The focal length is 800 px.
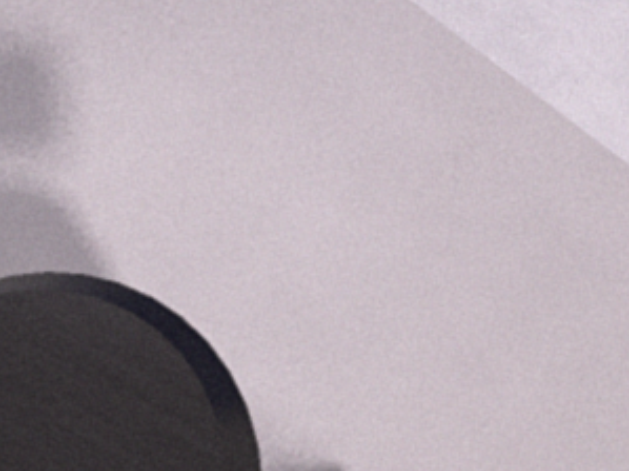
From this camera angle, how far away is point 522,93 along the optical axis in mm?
271

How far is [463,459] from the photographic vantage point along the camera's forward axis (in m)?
0.219

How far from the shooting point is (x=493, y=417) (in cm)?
22.5

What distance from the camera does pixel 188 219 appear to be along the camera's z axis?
24.5 centimetres

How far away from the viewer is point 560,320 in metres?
0.239

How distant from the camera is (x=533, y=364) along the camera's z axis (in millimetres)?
232

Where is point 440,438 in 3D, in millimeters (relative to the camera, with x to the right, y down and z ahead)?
(34, 56, 221)

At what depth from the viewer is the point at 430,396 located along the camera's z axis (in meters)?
0.226

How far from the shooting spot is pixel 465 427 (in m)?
0.223

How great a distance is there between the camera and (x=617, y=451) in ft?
0.733
